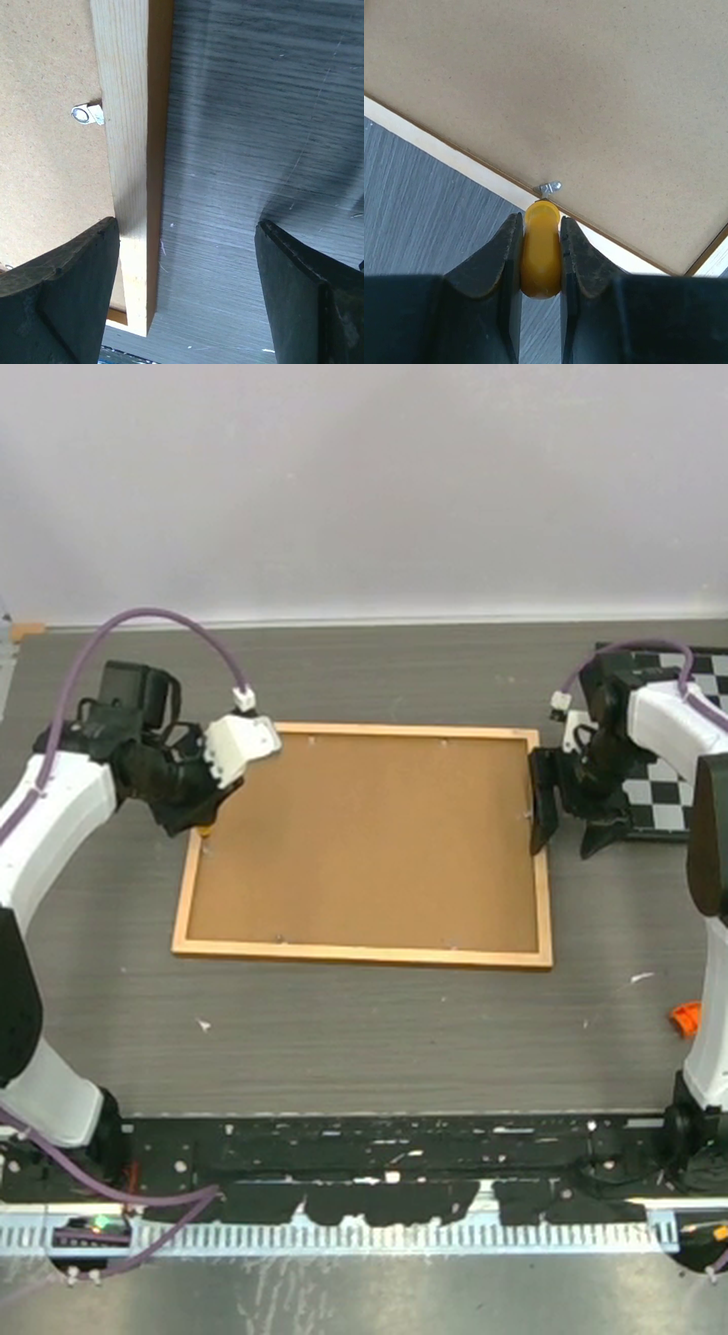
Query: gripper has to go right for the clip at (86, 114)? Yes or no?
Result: no
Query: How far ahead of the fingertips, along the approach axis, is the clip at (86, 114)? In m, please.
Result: 0.012
